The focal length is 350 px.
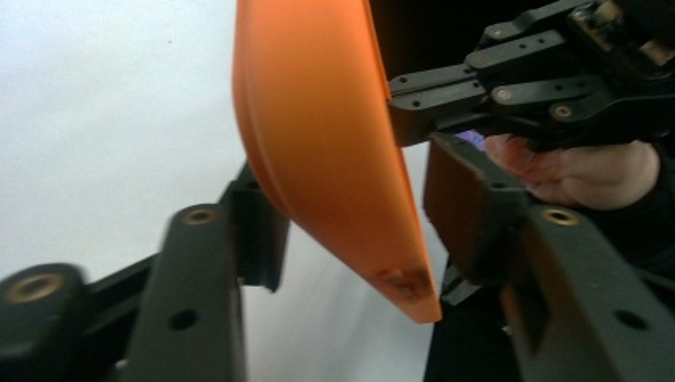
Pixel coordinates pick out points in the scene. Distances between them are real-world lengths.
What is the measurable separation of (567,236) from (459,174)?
0.104 ft

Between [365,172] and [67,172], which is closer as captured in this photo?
[365,172]

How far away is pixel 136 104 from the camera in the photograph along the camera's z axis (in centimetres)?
24.9

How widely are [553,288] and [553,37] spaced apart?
0.134 metres

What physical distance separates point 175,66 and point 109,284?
267mm

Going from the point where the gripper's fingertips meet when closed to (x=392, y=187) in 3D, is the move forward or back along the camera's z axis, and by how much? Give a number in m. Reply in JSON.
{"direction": "back", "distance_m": 0.038}

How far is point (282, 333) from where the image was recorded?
0.723 feet

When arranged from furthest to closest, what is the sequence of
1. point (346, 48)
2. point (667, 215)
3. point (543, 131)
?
point (667, 215) → point (543, 131) → point (346, 48)

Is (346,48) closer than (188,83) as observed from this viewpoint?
Yes

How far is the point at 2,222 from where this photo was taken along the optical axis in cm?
17.2

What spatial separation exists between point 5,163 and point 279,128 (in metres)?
0.208

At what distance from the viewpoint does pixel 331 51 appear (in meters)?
0.060

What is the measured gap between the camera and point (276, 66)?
6.1 centimetres

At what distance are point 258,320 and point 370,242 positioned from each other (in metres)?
0.164

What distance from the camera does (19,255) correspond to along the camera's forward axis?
0.552ft

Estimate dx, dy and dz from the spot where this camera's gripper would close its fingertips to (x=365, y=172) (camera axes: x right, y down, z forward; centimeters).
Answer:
(0.1, 0.1, -4.1)

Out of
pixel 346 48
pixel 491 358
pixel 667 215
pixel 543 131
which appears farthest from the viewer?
pixel 491 358

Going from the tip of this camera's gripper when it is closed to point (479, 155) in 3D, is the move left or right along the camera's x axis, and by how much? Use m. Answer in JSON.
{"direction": "right", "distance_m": 0.036}

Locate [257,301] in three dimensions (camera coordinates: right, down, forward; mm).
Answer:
(-52, 71, 222)

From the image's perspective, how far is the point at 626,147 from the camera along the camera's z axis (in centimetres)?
15.5

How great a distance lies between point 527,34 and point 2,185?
0.272 meters

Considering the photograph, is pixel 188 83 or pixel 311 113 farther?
pixel 188 83

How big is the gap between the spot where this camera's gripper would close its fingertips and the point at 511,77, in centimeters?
9.5

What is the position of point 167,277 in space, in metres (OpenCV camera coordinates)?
(-0.031, 0.016, 0.062)

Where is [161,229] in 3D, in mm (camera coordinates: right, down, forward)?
(-108, 24, 212)

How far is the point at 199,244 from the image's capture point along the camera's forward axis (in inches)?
2.79

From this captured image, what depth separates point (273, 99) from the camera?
6.2cm
